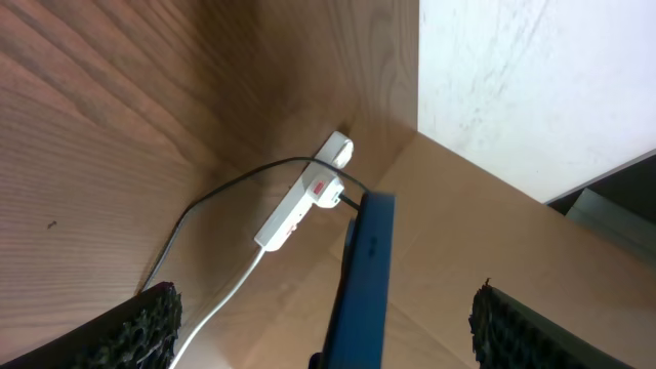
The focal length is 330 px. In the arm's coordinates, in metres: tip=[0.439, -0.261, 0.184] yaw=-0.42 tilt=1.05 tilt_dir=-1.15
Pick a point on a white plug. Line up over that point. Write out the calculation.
White plug: pixel (318, 189)
Going straight down, the gripper lands at: (1, 33)
Error right in the picture ≈ 0.153 m
Error up in the picture ≈ -0.318 m
Picture right, in the arm's axes = (cos(yaw), sin(yaw)) = (cos(-0.42), sin(-0.42)) = (0.913, -0.408)
Picture up, in the arm's axes = (-sin(yaw), cos(yaw)) = (0.408, 0.913)
Move = error right * picture right + error up * picture up = 0.153 * (0.913, -0.408) + (-0.318) * (0.408, 0.913) = (0.010, -0.353) m
New position = tip + move = (0.439, -0.261) + (0.010, -0.353) = (0.449, -0.614) m
Length of the move = sqrt(0.010^2 + (-0.353)^2) = 0.353 m
Lined up to begin with (within 0.02 m)? 0.353 >= 0.02, so no
